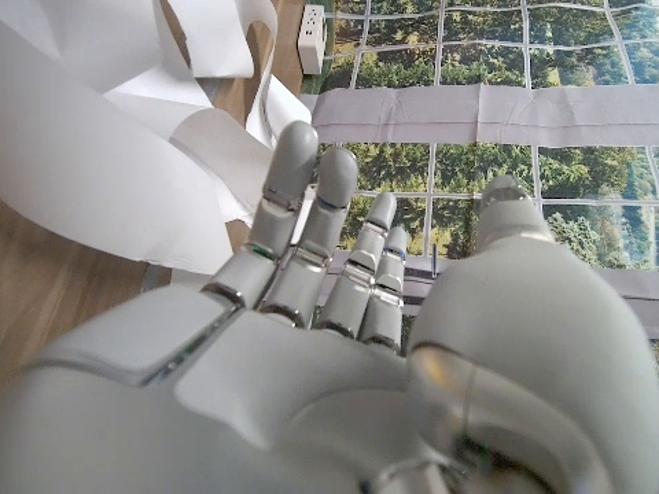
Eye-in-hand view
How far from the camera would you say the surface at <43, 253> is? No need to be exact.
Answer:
approximately 234 millimetres
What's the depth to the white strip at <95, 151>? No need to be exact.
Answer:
approximately 191 millimetres
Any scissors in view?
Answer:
no
